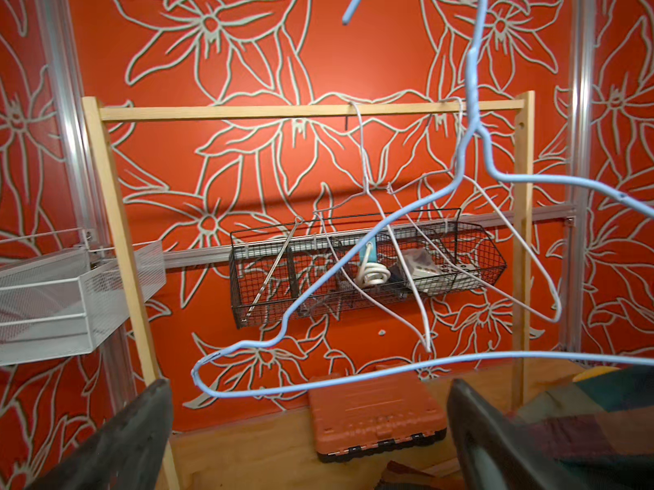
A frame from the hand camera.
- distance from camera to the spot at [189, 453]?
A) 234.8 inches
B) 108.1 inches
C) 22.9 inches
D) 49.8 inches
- C) 22.9 inches
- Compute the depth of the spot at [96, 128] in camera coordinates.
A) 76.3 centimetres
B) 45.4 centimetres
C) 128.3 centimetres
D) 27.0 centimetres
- D) 27.0 centimetres
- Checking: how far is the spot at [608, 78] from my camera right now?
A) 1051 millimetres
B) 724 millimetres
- B) 724 millimetres
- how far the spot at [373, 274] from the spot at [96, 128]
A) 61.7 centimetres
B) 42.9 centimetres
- B) 42.9 centimetres
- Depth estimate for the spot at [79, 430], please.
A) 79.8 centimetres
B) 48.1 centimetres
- B) 48.1 centimetres
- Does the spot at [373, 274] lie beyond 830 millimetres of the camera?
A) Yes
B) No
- B) No
